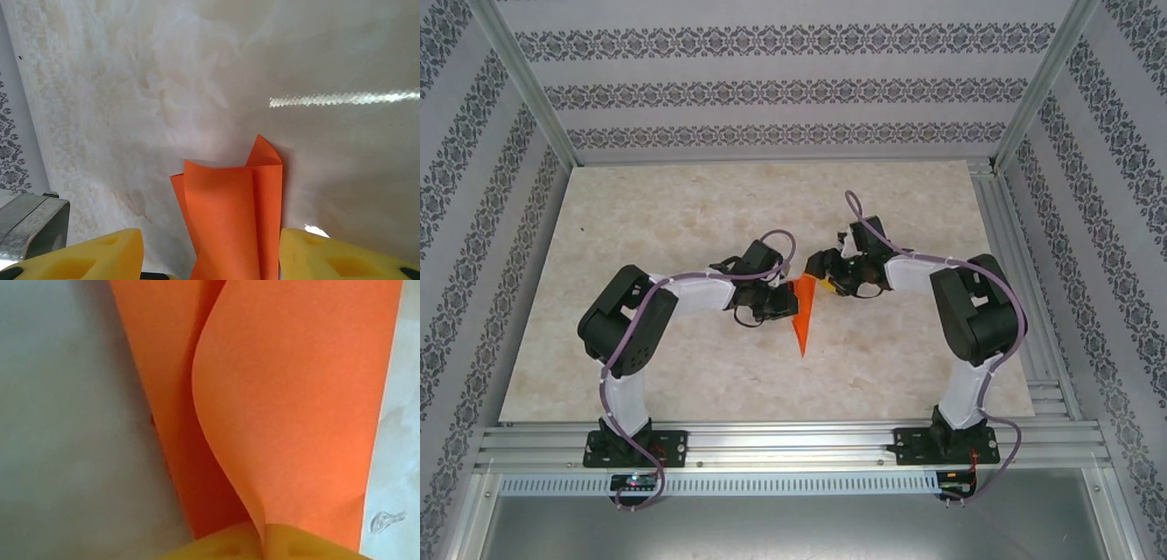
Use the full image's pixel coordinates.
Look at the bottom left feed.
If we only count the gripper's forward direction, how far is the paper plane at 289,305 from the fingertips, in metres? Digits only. 0.016
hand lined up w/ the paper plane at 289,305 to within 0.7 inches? Nope.
